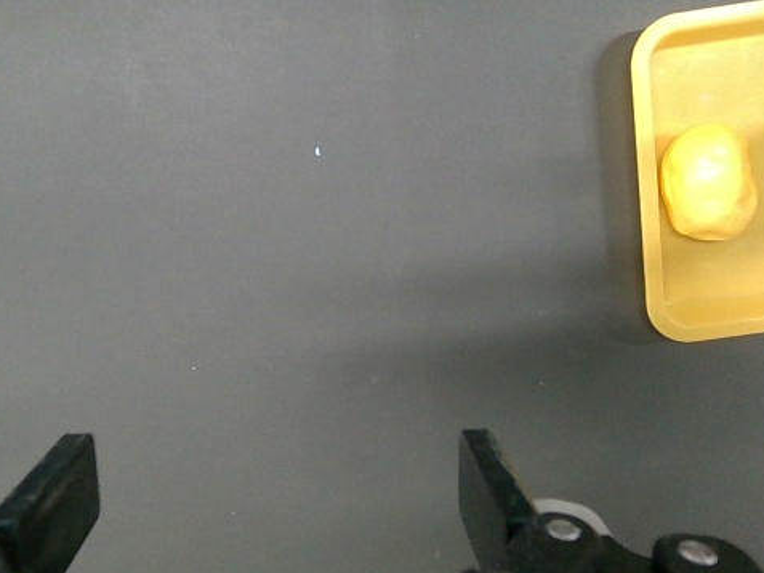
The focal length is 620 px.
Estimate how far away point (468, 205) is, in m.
0.519
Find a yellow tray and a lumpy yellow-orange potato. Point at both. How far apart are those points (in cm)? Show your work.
Yellow tray: pixel (742, 66), depth ≈ 49.4 cm
Lumpy yellow-orange potato: pixel (707, 183), depth ≈ 46.0 cm
Gap in the image plane ≈ 10.9 cm
Depth gap = 49.4 - 46.0 = 3.4 cm
Straight-line distance = √(gap in the image plane² + depth gap²) = √(10.9² + 3.4²) = 11.4 cm
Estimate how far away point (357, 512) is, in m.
0.561
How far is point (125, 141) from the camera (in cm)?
51.6
